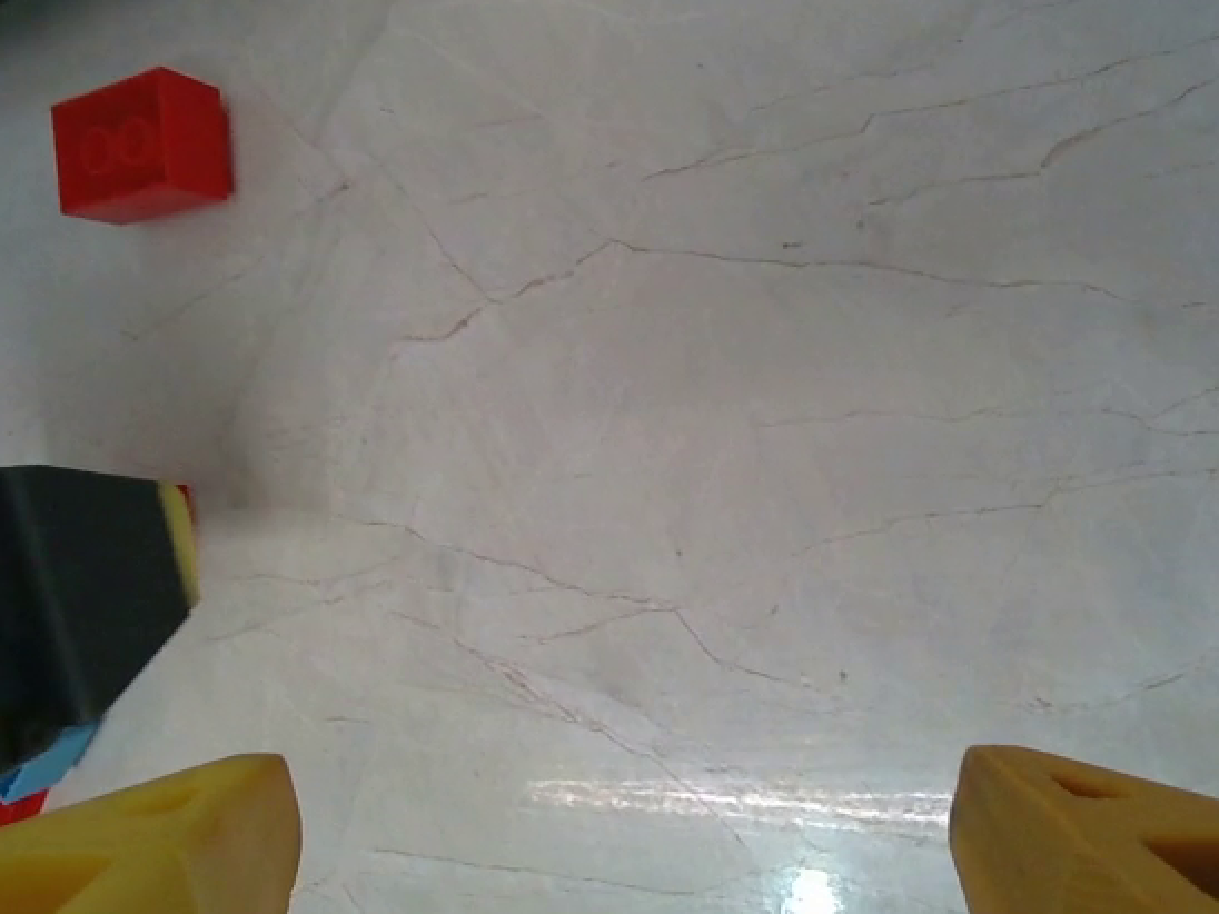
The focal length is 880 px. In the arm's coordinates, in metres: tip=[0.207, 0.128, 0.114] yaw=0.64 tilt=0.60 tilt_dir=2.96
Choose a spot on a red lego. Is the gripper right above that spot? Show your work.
Red lego: at (141, 143)
Where the gripper would land: (825, 615)
Error right in the image ≈ -0.182 m
Error up in the image ≈ 0.123 m
Image right, in the arm's axes = (cos(yaw), sin(yaw)) = (cos(0.64), sin(0.64)) = (0.802, 0.597)
Image up, in the arm's axes = (-sin(yaw), cos(yaw)) = (-0.597, 0.802)
Move = error right · image right + error up · image up = -0.182 · (0.802, 0.597) + 0.123 · (-0.597, 0.802) = (-0.219, -0.010) m
New position = tip + move = (0.207, 0.128) + (-0.219, -0.010) = (-0.012, 0.118) m
Length of the move = √((-0.219)² + (-0.010)²) = 0.219 m
Lined up (within 0.02 m)? 0.219 ≥ 0.02, so no
